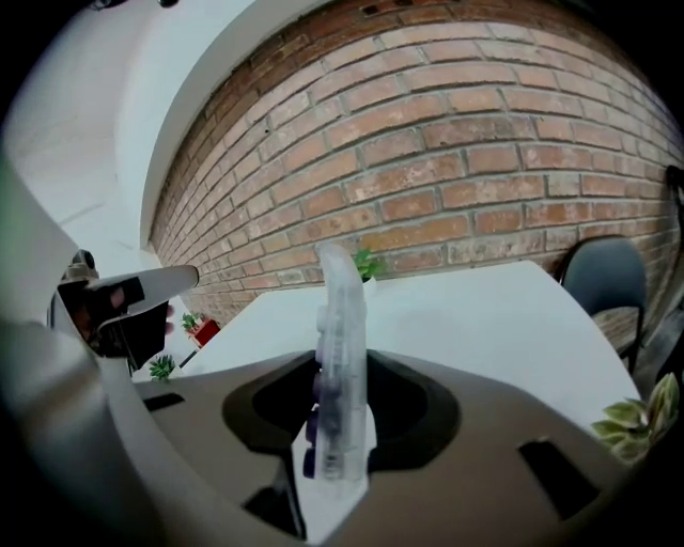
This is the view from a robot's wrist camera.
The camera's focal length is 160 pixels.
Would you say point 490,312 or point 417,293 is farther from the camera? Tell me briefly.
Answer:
It would be point 417,293.
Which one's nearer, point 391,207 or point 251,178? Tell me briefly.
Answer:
Point 391,207 is nearer the lens.
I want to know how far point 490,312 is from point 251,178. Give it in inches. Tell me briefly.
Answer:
Around 23.4 inches.
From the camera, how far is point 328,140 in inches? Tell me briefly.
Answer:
10.7 inches from the camera.
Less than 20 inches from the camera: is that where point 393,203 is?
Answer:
Yep.
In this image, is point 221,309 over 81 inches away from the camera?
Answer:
Nope.
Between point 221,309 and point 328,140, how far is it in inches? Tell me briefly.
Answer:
About 41.2 inches.
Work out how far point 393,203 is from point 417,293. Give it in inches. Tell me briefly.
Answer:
7.1 inches or so.
